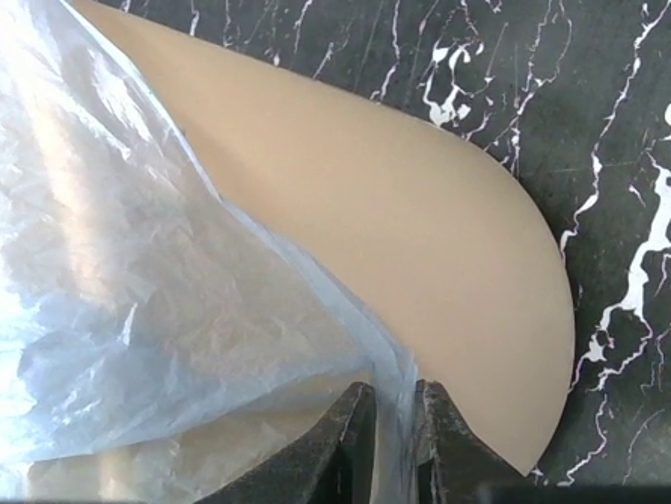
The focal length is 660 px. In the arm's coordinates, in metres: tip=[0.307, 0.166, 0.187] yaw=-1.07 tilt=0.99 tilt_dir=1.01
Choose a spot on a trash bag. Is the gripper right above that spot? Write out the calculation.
Trash bag: at (115, 340)
Going straight down, the gripper lands at: (639, 339)
Offset right in the image ≈ -0.025 m
Offset up in the image ≈ 0.015 m
Image right, in the arm's axes = (cos(yaw), sin(yaw)) = (cos(-1.07), sin(-1.07)) = (0.480, -0.877)
Image up, in the arm's axes = (-sin(yaw), cos(yaw)) = (0.877, 0.480)
Move = offset right × image right + offset up × image up = -0.025 × (0.480, -0.877) + 0.015 × (0.877, 0.480) = (0.001, 0.029) m
New position = tip + move = (0.307, 0.166) + (0.001, 0.029) = (0.308, 0.195) m
Distance to move = √(0.001² + 0.029²) = 0.029 m
Lined up (within 0.02 m)? 0.029 ≥ 0.02, so no
